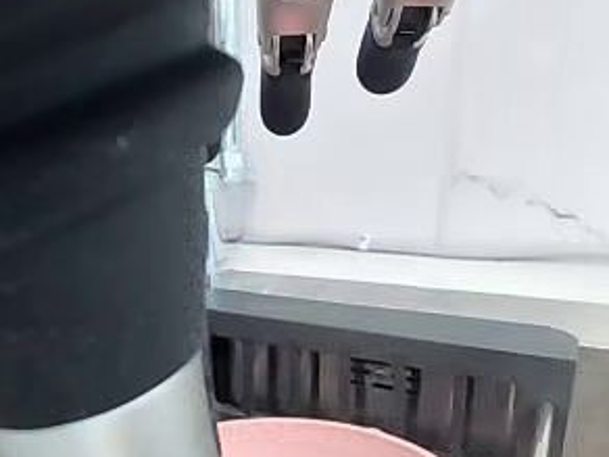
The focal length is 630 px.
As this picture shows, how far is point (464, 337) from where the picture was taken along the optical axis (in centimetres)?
30.8

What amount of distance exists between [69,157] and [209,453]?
38 mm

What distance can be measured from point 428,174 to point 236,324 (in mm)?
192

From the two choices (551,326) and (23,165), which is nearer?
(23,165)

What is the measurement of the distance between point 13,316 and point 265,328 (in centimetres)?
29.4

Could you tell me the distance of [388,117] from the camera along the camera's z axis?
47.0 centimetres

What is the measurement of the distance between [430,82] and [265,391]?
9.44 inches

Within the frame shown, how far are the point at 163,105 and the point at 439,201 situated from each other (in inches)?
16.67

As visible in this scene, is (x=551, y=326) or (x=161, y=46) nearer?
(x=161, y=46)

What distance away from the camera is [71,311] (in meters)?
0.050

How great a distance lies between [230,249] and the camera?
1.675 feet

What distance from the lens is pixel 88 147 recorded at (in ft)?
0.153

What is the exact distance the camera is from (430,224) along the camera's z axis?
1.528 ft

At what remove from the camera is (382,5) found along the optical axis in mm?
170

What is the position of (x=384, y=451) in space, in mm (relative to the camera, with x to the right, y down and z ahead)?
(32, 90, 258)

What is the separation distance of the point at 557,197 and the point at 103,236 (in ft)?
1.401

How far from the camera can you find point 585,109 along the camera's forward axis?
1.425 feet

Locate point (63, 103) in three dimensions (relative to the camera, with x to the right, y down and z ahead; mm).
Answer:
(-18, -10, 47)

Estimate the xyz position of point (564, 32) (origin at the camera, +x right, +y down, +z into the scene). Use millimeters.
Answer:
(150, -115, 435)

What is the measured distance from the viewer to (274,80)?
191 millimetres
